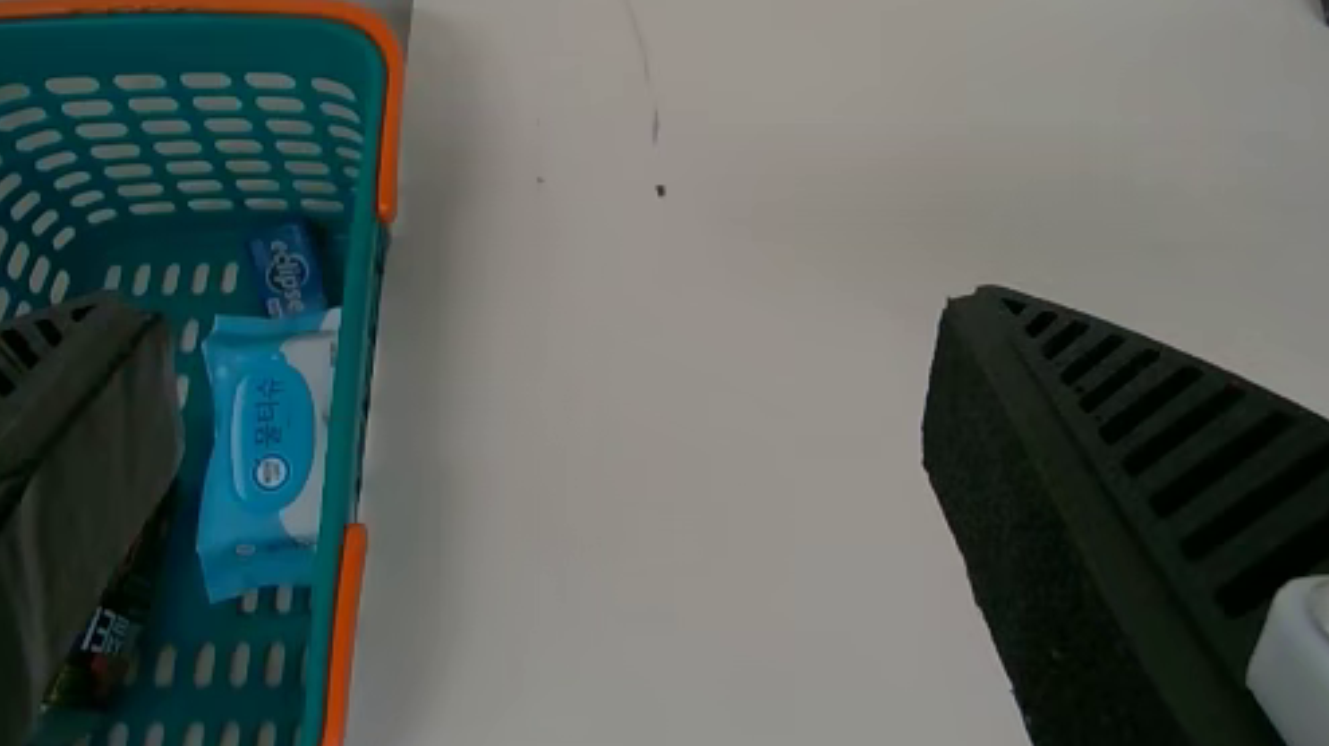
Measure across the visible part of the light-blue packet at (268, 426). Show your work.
Actual size ~ 13.9 cm
Opposite edges: (261, 585), (273, 320)
Size in pixels = sqrt((273 - 261)**2 + (585 - 320)**2) = 265 px
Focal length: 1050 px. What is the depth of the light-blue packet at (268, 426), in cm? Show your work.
Depth = focal length * actual size / size in pixels = 1050 * 13.9 / 265 = 55.1 cm
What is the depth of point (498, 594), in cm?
42.0
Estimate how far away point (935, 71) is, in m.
0.535
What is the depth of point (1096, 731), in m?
0.077
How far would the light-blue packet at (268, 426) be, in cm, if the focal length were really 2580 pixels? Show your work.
Depth = focal length * actual size / size in pixels = 2580 * 13.9 / 265 = 135.3 cm
